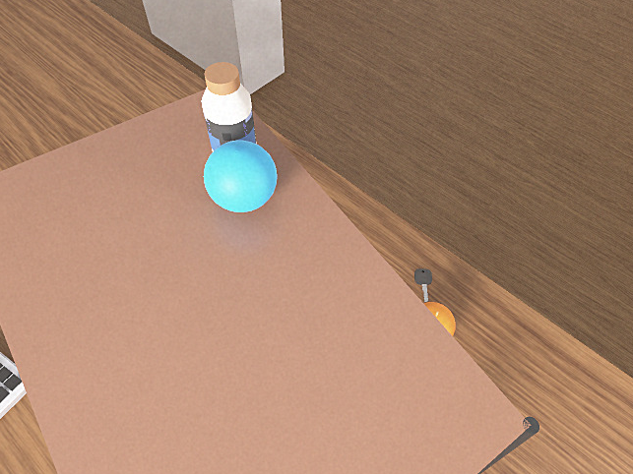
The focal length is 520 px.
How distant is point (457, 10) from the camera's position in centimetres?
246.6

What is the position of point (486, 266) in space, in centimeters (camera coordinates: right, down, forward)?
(55.1, 9.4, 167.4)

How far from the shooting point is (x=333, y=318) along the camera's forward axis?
44.8 centimetres

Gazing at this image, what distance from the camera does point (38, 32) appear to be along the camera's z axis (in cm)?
115.2

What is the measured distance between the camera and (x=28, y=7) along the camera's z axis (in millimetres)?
1203

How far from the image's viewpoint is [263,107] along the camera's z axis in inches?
81.60

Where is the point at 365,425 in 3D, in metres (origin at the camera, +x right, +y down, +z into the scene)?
(0.037, 0.141, 0.399)

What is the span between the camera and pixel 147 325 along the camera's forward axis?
444mm

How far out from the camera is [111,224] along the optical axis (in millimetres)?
500

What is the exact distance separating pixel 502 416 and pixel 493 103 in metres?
1.924

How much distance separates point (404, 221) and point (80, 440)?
60.4 centimetres

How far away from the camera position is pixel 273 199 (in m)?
0.518

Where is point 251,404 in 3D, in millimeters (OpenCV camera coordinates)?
(-49, 127, 408)

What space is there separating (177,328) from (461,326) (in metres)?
0.471

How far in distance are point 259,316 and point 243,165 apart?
13.0 cm

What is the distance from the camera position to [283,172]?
21.13 inches

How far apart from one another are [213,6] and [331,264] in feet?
5.421
